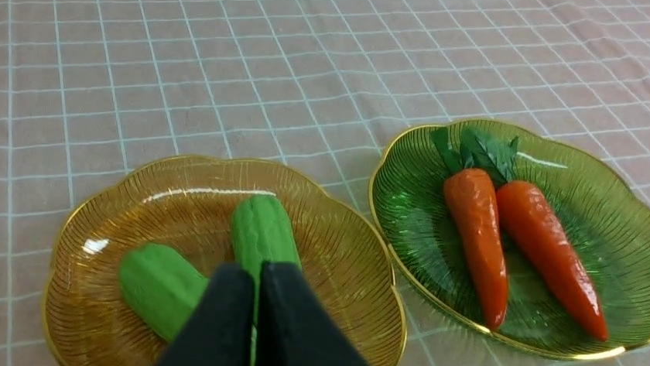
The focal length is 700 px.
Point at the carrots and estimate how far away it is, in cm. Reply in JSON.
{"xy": [477, 240], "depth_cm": 55.3}
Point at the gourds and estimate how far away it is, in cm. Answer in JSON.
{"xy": [158, 285], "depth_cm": 46.5}
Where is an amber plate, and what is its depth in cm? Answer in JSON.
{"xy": [349, 285], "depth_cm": 52.9}
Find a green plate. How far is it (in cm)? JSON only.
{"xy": [627, 230], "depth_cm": 58.9}
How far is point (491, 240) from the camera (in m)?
0.55
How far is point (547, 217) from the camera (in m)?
0.56
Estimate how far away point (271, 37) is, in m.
0.78
